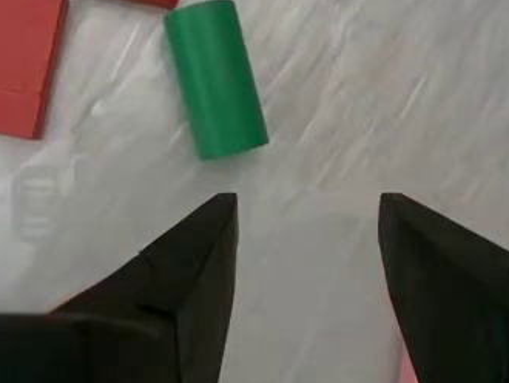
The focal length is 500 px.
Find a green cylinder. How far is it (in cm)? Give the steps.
Pixel: (216, 76)
Edge pixels: (195, 3), (234, 154)
Size in pixels = √((234 − 195)² + (154 − 3)²) = 156 px
Real size ≈ 6.1 cm
Distance = focal length × real size / size in pixels = 500 × 6.1 / 156 = 19.6 cm
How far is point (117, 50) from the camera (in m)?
0.214
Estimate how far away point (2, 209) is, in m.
0.202
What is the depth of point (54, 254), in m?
0.207
